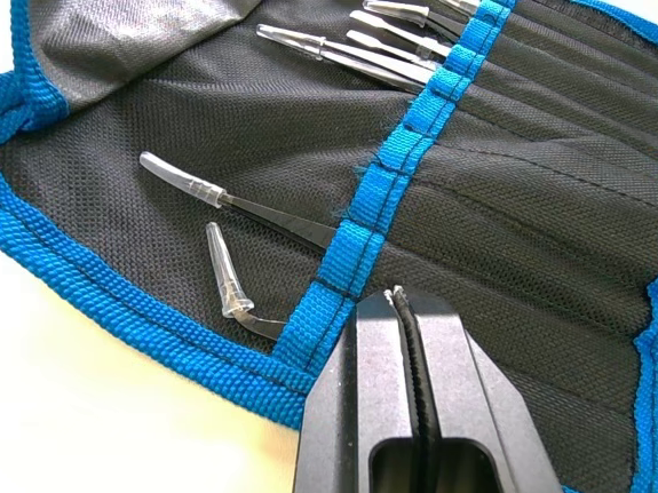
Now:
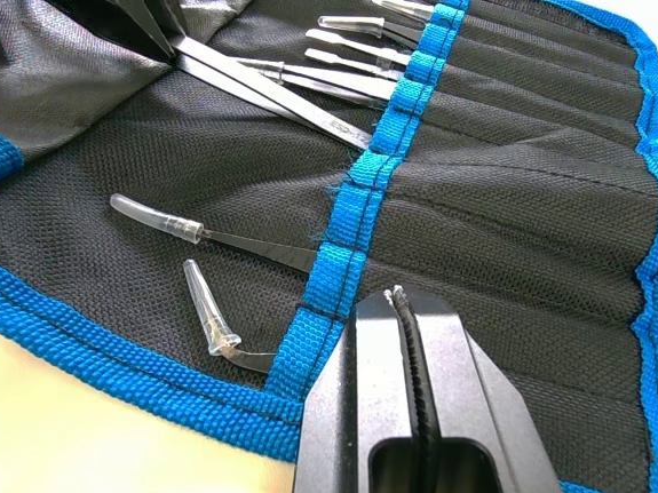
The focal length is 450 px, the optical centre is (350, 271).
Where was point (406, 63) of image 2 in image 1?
[446, 54]
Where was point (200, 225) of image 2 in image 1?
[223, 191]
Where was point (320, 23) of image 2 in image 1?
[365, 6]
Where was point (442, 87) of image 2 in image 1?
[479, 82]
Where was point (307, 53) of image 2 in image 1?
[348, 34]
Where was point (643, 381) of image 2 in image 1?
[639, 395]
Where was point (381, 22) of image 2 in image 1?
[426, 11]
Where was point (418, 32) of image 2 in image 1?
[461, 26]
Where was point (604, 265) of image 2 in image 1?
[615, 281]
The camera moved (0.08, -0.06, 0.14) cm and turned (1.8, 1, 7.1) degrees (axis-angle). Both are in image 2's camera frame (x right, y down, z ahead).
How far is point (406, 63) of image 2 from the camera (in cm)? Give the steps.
Match in image 1: (446, 54)
Lens distortion: small
Corrected for the turn = (446, 54) rotated by (-1.8, -1, -7.1) degrees = (410, 62)
Disparity in x = 410 - 406 = 4 px, too small to triangulate
Depth by eye ≈ 16.1 cm
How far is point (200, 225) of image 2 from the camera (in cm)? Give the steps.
Match in image 1: (223, 191)
Lens distortion: small
Corrected for the turn = (223, 191) rotated by (-1.8, -1, -7.1) degrees = (207, 222)
Disparity in x = 207 - 200 = 7 px, too small to triangulate
Depth by eye ≈ 11.9 cm
